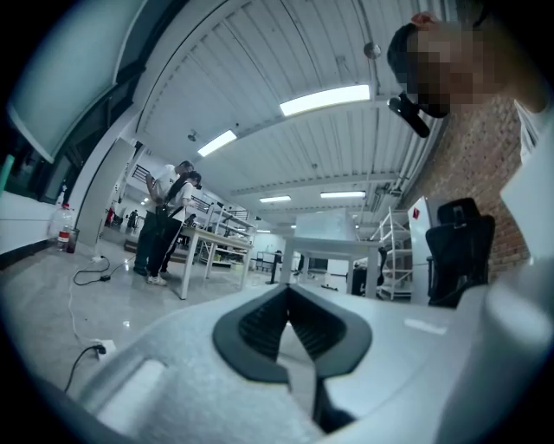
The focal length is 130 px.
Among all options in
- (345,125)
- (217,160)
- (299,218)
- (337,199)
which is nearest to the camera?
(299,218)

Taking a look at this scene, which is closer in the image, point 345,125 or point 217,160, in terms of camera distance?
point 345,125

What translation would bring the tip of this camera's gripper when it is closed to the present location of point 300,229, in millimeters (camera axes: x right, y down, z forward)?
(143, 18, 940)

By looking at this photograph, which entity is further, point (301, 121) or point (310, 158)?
point (310, 158)

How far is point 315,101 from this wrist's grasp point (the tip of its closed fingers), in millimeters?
1952

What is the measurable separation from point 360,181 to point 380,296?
2.53 meters

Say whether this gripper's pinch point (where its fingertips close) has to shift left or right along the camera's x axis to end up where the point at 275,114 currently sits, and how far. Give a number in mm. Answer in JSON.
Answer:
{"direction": "left", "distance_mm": 116}

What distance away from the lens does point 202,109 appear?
171.1 centimetres

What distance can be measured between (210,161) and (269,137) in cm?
189.0

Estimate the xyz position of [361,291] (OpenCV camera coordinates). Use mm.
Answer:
(1499, 1352, 2080)

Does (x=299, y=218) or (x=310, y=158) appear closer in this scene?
(x=299, y=218)

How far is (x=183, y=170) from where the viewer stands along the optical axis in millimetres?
1387

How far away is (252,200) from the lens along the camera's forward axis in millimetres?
4789

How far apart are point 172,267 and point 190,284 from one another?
0.96 metres

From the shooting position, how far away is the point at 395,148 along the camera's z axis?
6.106ft

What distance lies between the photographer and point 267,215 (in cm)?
491.0

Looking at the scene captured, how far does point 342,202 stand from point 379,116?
299.0 centimetres

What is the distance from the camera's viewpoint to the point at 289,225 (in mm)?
4821

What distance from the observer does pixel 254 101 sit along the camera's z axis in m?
1.60

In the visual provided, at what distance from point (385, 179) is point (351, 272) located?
8.611ft

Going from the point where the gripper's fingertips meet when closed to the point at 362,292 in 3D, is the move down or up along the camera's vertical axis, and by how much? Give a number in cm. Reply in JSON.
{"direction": "down", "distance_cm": 131.1}

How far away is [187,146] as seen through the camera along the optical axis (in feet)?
8.53

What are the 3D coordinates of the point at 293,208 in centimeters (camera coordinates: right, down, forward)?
(40.6, -45.2, 487.8)

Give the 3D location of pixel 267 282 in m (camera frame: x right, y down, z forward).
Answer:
(-0.333, 1.438, 2.868)

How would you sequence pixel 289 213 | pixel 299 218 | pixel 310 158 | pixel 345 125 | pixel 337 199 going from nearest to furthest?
pixel 299 218 → pixel 345 125 → pixel 310 158 → pixel 337 199 → pixel 289 213

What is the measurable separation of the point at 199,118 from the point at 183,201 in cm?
193.6

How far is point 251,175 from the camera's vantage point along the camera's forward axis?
3590mm
